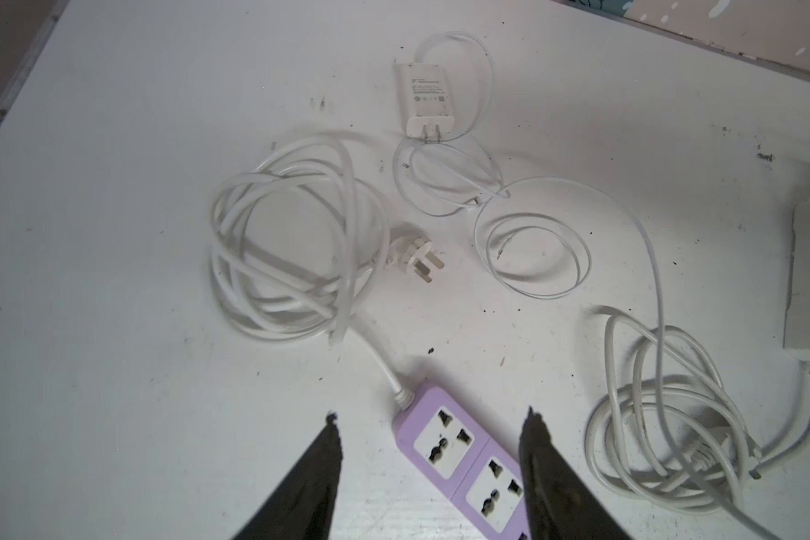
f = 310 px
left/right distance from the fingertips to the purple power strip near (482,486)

right by 0.041 m

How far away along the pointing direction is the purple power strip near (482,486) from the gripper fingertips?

0.066 m

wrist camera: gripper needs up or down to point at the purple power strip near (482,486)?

down

